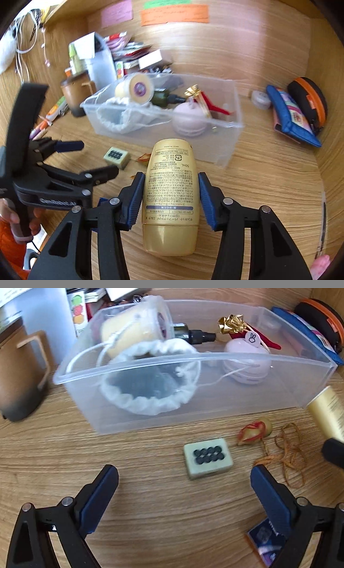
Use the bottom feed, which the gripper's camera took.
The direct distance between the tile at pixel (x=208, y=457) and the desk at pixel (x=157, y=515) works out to 58 mm.
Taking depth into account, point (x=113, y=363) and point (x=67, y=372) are 36 mm apart.
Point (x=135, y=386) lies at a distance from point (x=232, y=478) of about 102 mm.
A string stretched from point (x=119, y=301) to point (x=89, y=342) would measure 154 mm.
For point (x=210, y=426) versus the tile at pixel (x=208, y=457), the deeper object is point (x=210, y=426).
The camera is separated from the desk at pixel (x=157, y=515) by 111 mm.
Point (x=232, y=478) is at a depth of 126 mm.
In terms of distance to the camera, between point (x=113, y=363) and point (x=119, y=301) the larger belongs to point (x=119, y=301).
